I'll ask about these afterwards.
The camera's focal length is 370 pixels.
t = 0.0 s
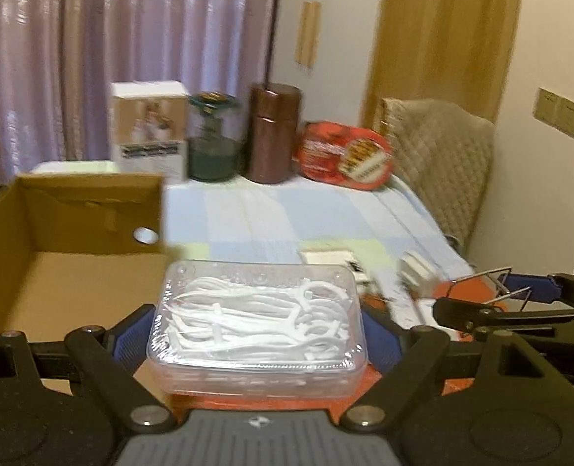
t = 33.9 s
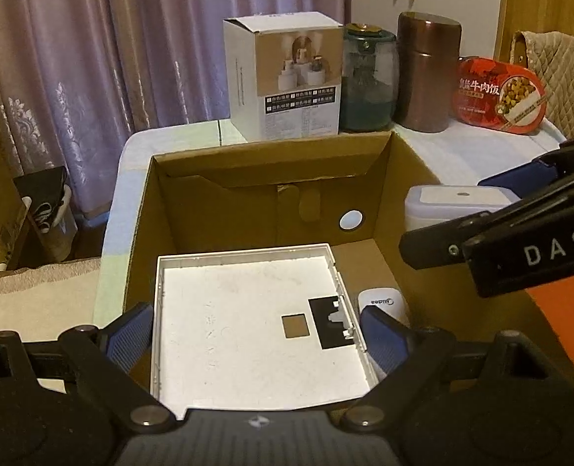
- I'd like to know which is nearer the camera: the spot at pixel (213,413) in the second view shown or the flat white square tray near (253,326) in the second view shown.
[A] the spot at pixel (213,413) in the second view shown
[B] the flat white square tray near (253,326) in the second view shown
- A
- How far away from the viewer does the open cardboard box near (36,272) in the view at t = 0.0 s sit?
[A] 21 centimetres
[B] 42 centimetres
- B
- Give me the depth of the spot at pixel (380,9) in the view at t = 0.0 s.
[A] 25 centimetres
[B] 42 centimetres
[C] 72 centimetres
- C
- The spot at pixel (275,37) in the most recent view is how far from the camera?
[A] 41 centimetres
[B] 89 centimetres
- A
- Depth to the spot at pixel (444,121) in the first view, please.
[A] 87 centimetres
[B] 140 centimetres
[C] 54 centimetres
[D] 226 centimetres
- A
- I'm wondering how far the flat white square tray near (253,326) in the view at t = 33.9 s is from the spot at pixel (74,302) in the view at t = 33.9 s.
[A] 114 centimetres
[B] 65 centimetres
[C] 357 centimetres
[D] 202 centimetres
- B
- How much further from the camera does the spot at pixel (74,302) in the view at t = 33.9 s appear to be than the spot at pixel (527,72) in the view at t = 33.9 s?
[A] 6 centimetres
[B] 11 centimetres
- B
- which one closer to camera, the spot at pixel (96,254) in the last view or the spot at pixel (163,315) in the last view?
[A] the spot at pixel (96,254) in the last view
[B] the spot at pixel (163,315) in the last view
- B
